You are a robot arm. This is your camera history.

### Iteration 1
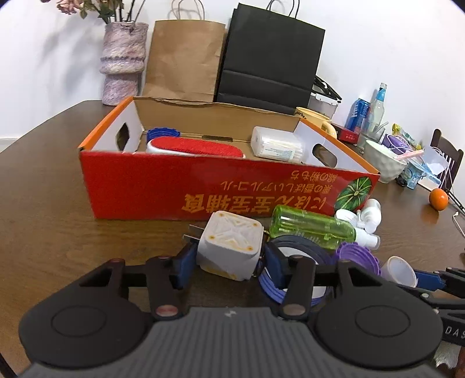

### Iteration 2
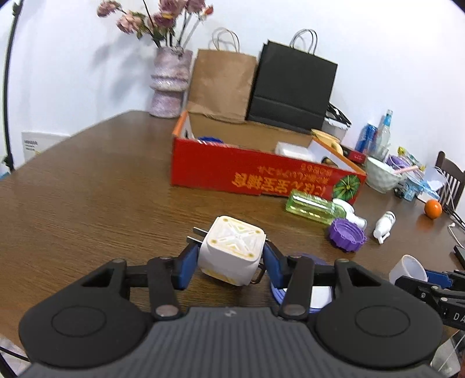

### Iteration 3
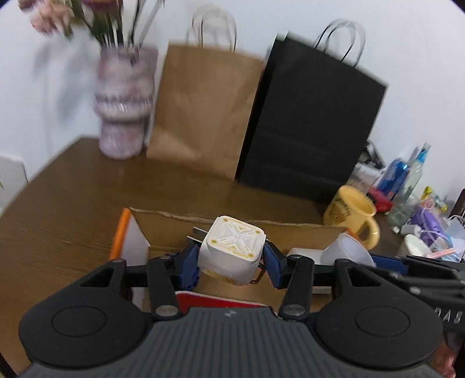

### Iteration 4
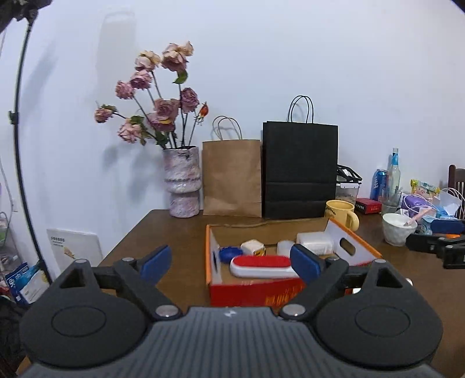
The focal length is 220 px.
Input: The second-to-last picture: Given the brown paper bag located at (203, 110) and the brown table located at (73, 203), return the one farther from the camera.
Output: the brown paper bag
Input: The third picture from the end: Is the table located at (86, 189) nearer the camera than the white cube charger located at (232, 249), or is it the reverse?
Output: the white cube charger
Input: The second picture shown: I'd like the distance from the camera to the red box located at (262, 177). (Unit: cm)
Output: 30.1 centimetres
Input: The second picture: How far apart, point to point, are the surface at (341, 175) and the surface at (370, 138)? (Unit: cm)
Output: 59.7 centimetres
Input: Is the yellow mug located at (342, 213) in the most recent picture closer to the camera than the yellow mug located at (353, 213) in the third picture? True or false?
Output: false
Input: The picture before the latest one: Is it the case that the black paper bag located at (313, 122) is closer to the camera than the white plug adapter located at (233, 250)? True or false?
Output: false
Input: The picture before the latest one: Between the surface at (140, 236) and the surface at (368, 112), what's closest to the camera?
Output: the surface at (140, 236)
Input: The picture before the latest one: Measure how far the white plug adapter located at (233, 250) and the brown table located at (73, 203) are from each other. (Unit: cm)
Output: 30.2 centimetres
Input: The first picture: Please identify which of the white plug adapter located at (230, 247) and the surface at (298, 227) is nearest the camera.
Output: the white plug adapter located at (230, 247)
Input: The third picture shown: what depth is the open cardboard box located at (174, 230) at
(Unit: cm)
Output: 25.6 centimetres
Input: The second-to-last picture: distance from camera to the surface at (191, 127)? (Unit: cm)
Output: 43.0 centimetres
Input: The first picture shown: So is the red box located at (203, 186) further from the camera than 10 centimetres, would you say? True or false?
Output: true
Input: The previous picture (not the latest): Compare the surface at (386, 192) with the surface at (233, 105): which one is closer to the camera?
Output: the surface at (233, 105)
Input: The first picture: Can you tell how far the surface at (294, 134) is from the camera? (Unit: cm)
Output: 37.3 centimetres
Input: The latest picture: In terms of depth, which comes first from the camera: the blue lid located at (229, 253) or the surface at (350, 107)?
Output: the blue lid located at (229, 253)
